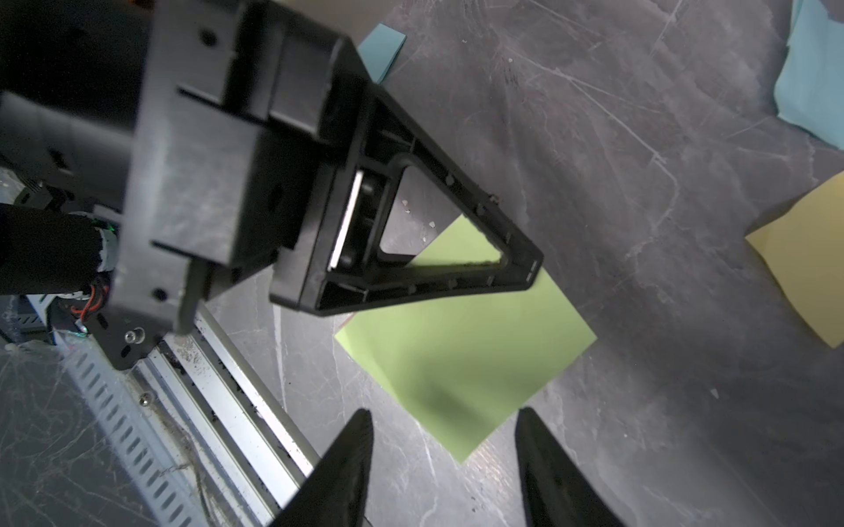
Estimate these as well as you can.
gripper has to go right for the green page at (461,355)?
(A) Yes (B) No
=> (A)
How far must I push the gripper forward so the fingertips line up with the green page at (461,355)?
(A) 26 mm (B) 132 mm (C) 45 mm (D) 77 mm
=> (A)
